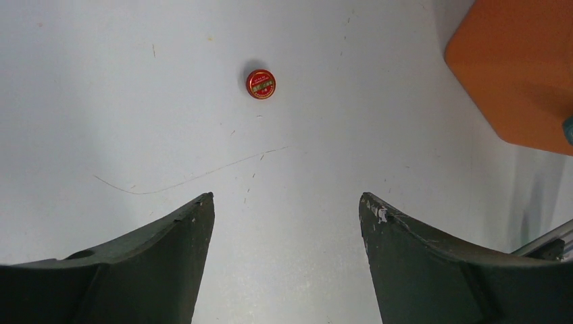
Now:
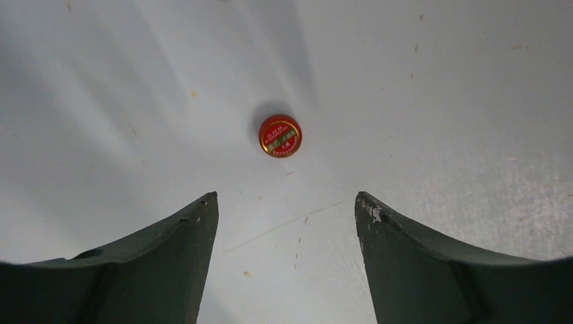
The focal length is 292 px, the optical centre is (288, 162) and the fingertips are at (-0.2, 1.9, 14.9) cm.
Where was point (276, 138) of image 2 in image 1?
[259, 84]
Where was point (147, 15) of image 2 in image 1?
out of view
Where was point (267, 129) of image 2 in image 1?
[254, 75]
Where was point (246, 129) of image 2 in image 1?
[238, 75]
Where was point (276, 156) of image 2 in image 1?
[256, 97]
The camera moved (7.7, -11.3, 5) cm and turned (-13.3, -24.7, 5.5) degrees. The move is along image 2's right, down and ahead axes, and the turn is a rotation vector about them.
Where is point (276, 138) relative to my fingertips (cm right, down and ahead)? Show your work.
Same point in image 1: (259, 84)
Lens distortion: small
Without the rotation = (259, 84) rotated by (13.3, 24.7, -5.5) degrees = (380, -5)
Disparity in y = -5 - 138 = -143 px
Pixels from centre = -5 - 162 = -167 px
Depth = (focal length * move down - pixels from centre * move ahead) / disparity = (292 * (-11.3) - (-167) * 5) / (-143) = (-3299.6 - (-835)) / (-143) = -2464.6 / (-143) = 17.2 cm
Right of the camera = (x - centre x) * depth / focal length = (276 - 288) * 17.2 / 292 = -0.7 cm
Down from the camera = (y - centre y) * depth / focal length = (138 - 162) * 17.2 / 292 = -1.4 cm
Offset = (right, down, depth) - fingertips = (-0.7, -1.4, 17.2) - (-0.2, 1.9, 14.9) = (-0.5, -3.3, 2.3) cm
Between the fingers? no
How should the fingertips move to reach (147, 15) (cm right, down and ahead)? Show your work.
Same point in image 1: out of view, so can't triangulate
Depth by eye ~ 14.7 cm
Right of the camera = (x - centre x) * depth / focal length = (147 - 288) * 14.7 / 292 = -7.1 cm
Down from the camera = (y - centre y) * depth / focal length = (15 - 162) * 14.7 / 292 = -7.4 cm
Offset = (right, down, depth) - fingertips = (-7.1, -7.4, 14.7) - (-0.2, 1.9, 14.9) = (-6.9, -9.3, -0.2) cm
Between the fingers? no
